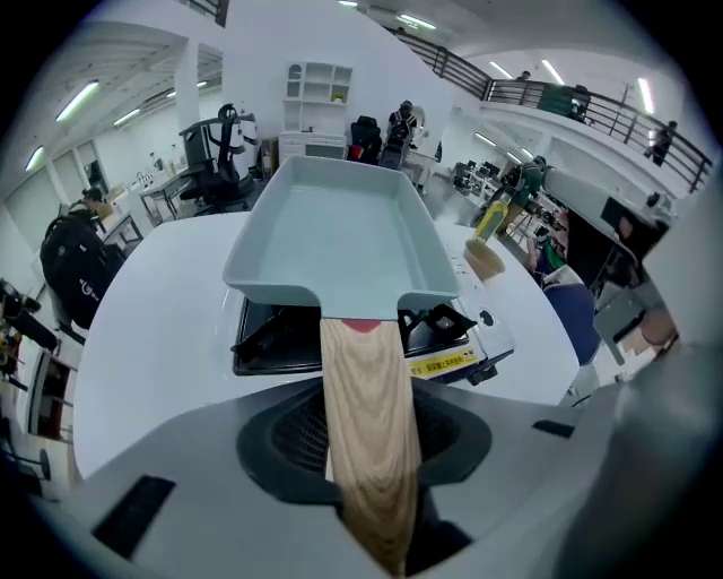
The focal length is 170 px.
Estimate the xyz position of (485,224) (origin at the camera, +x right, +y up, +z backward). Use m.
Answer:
(0.396, 0.215, -0.453)

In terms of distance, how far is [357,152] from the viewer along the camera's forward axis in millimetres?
2269

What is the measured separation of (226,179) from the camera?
1.134 metres

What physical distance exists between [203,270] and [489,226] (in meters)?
0.737

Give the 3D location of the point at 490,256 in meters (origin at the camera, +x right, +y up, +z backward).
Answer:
(0.335, 0.092, -0.373)

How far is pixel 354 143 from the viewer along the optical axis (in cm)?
236.0

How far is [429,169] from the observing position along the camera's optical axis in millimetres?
2777

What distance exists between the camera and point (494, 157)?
3.711 meters

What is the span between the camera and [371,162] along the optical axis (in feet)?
8.470

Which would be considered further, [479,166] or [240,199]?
[479,166]

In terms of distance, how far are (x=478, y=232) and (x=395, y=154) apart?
2310 mm

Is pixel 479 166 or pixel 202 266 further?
pixel 479 166

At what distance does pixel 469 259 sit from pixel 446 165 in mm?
6103

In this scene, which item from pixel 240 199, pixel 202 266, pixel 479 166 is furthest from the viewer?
pixel 479 166

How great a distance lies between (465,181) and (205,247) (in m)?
6.373

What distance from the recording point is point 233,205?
1.605 metres

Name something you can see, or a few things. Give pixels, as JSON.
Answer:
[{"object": "pan", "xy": [338, 232]}, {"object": "stove", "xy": [452, 355]}]

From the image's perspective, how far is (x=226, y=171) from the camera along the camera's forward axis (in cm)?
110.2
